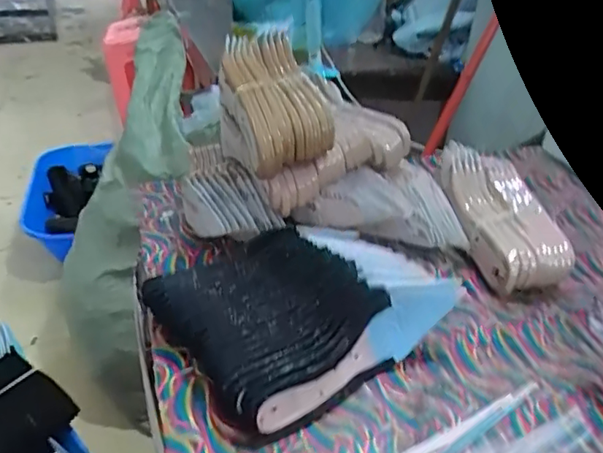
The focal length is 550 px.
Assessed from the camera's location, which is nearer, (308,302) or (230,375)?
(230,375)

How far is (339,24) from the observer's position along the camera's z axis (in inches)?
55.29

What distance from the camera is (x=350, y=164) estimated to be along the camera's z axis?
0.676 m

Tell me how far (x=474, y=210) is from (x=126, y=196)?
0.864m

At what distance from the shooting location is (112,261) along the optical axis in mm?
1147

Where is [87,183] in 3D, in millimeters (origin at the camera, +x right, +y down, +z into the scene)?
(-690, -140, 1780)

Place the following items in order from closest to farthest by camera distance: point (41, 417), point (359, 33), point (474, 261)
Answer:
point (474, 261) → point (41, 417) → point (359, 33)

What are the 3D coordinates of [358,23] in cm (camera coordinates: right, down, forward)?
(15.0, -53.9, 145.9)

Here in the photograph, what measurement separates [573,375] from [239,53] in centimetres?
51.9

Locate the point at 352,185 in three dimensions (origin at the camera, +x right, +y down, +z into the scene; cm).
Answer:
(6.3, -5.1, 68.1)

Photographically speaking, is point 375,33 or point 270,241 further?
point 375,33

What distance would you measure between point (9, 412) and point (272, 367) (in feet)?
2.499

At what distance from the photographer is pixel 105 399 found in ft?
4.007

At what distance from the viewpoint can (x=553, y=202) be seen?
83.1 cm

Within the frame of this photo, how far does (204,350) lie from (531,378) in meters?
0.321

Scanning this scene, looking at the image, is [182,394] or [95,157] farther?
[95,157]

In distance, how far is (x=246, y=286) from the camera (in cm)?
53.9

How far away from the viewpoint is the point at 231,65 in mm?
668

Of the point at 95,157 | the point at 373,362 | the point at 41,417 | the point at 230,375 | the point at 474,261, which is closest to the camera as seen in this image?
the point at 230,375

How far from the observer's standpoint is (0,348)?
1.093 meters

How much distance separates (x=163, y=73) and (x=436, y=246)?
3.371 ft

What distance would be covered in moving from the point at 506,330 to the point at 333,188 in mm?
255

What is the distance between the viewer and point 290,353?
0.484 m
